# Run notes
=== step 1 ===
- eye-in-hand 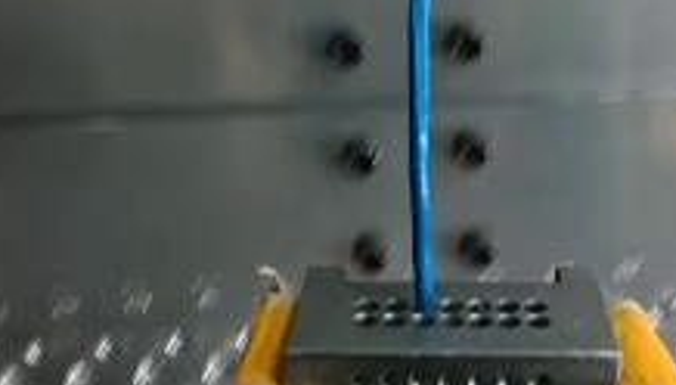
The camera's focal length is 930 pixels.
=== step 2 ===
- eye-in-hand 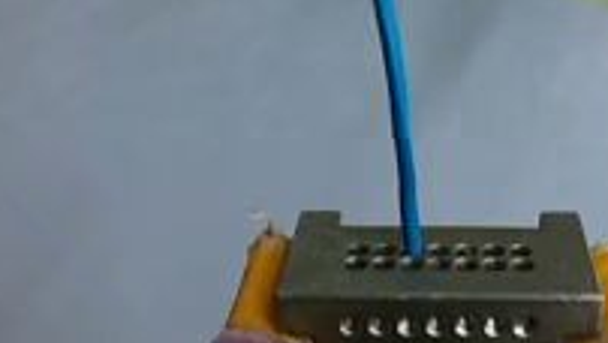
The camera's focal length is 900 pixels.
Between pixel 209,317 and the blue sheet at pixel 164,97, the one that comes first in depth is the blue sheet at pixel 164,97.
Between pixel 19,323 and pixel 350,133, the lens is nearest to pixel 350,133.
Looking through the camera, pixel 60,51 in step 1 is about 0.24 m away.
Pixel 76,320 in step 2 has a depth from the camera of 0.81 m.
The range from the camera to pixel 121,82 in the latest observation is 0.66 m.
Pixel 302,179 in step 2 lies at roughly 0.68 m from the camera.
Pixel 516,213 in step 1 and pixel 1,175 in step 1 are 0.13 m apart.
